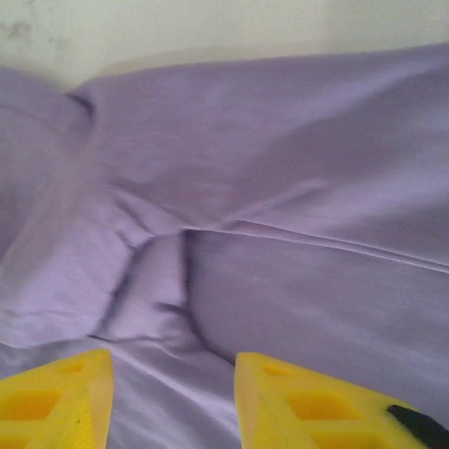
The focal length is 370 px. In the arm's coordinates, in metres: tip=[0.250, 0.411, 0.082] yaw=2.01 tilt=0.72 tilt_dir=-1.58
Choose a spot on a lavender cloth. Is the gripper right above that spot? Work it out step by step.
Lavender cloth: at (179, 219)
Going straight down, the gripper lands at: (279, 301)
Gap right in the picture: about -0.036 m
Gap up in the picture: about 0.031 m
Picture right, in the arm's axes = (cos(yaw), sin(yaw)) = (cos(2.01), sin(2.01)) = (-0.425, 0.905)
Picture up, in the arm's axes = (-sin(yaw), cos(yaw)) = (-0.905, -0.425)
Move = gap right * picture right + gap up * picture up = -0.036 * (-0.425, 0.905) + 0.031 * (-0.905, -0.425) = (-0.013, -0.046) m
Goal = tip + move = (0.250, 0.411) + (-0.013, -0.046) = (0.237, 0.365) m
Distance to move = sqrt((-0.013)^2 + (-0.046)^2) = 0.048 m
Lined up (within 0.02 m)? 0.048 >= 0.02, so no
